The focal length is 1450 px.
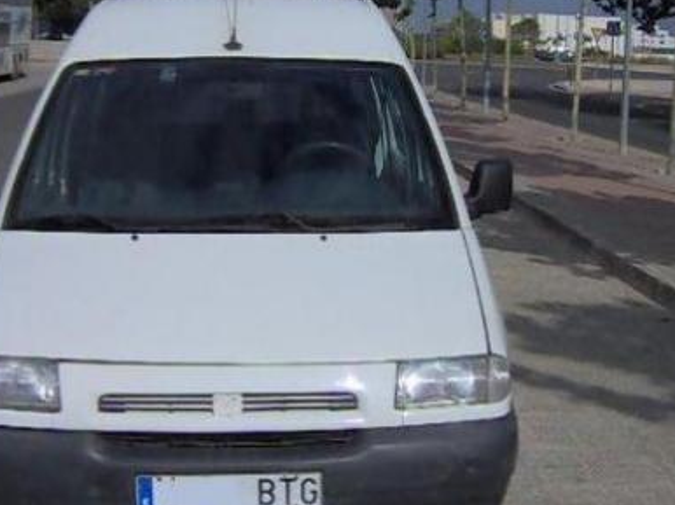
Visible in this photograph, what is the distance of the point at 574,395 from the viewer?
24.7ft

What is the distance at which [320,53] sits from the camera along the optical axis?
5850 millimetres

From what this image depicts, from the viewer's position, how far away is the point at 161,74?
5.75 meters

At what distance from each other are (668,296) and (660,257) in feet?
4.89

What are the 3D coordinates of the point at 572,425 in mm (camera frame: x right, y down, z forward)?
(1117, 824, 6955)

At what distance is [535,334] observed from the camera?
9.10 meters

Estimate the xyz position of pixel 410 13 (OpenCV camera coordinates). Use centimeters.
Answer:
(204, -674, 4098)

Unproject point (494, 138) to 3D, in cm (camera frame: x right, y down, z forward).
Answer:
(277, -202, 2588)

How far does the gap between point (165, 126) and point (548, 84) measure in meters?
57.3

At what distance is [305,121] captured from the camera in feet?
18.7

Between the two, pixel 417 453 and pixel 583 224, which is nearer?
pixel 417 453

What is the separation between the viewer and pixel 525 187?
17.1 metres

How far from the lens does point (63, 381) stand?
434 cm

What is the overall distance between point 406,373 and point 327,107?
1.66m

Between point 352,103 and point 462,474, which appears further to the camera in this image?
point 352,103

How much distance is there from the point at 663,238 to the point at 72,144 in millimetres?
8222

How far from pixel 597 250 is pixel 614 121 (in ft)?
82.6

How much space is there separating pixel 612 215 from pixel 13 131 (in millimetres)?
14833

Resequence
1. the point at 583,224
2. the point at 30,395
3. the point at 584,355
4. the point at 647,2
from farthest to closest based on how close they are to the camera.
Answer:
the point at 647,2, the point at 583,224, the point at 584,355, the point at 30,395

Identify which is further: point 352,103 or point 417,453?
point 352,103

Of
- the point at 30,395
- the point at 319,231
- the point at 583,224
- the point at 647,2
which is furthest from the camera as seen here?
the point at 647,2

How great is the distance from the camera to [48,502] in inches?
169

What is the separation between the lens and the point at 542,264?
12.1 m
